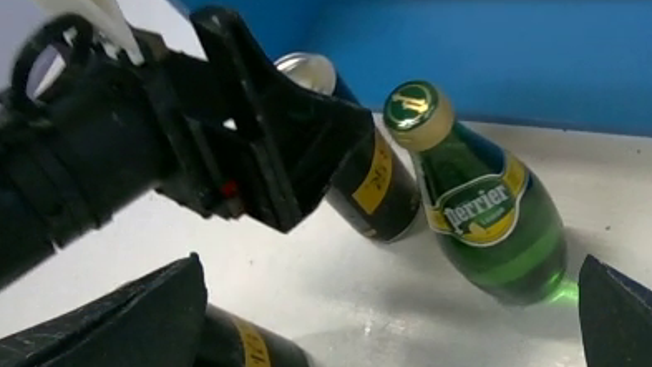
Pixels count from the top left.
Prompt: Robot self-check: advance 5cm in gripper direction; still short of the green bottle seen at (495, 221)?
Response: yep

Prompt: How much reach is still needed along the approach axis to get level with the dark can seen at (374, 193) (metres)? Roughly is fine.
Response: About 0.19m, forward only.

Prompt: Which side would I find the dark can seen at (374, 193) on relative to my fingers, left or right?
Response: Easy: left.

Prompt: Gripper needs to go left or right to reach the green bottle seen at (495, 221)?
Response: Right, no doubt.

